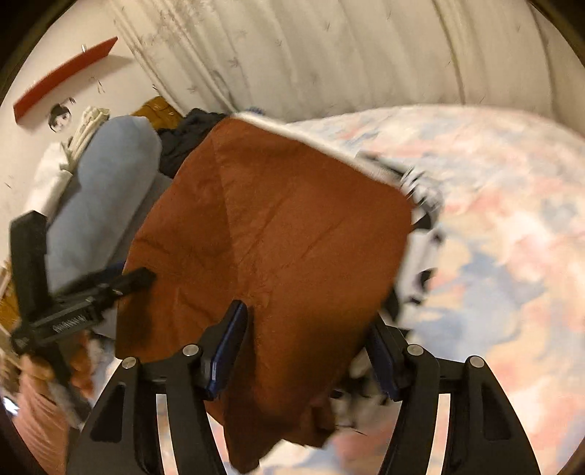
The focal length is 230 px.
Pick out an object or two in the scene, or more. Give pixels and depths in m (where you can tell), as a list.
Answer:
- white pillow (55, 175)
- brown garment (277, 249): 0.127 m
- red wall shelf (61, 76)

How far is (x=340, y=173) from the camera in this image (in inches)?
5.40

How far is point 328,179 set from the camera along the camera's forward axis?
5.37 inches

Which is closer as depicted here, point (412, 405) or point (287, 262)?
point (412, 405)

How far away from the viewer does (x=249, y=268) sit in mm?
128

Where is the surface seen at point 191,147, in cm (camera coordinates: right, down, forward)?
(-40.3, -38.8, 75.0)

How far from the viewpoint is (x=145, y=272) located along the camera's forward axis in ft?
0.44

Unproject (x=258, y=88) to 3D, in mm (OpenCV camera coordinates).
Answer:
(-161, -694, 802)

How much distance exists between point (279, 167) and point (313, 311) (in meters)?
0.10

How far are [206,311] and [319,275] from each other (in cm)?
7.2

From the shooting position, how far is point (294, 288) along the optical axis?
4.50 inches

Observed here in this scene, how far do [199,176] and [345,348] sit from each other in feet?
0.49

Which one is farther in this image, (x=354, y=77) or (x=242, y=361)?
(x=354, y=77)

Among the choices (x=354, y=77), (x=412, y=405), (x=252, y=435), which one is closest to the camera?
(x=412, y=405)

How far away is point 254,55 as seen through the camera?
67.1 centimetres

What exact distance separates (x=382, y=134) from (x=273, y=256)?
58.6cm

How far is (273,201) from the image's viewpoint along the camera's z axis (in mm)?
139

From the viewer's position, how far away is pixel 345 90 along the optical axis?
28.69 inches
